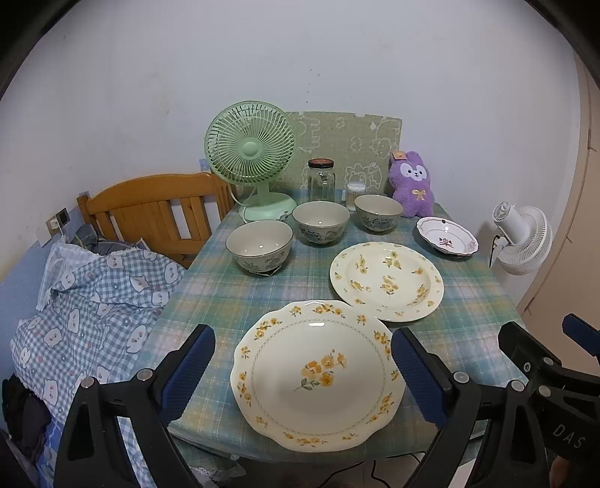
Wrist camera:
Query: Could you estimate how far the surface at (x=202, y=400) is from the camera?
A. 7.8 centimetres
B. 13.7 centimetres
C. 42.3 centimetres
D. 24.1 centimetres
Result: D. 24.1 centimetres
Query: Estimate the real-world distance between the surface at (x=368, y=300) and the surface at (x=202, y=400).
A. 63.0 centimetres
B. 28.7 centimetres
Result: B. 28.7 centimetres
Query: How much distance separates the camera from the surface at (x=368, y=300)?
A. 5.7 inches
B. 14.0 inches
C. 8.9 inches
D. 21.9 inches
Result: B. 14.0 inches
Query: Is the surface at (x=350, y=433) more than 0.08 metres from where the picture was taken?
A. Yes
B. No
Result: A. Yes
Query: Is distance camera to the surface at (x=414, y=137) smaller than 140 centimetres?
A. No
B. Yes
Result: B. Yes
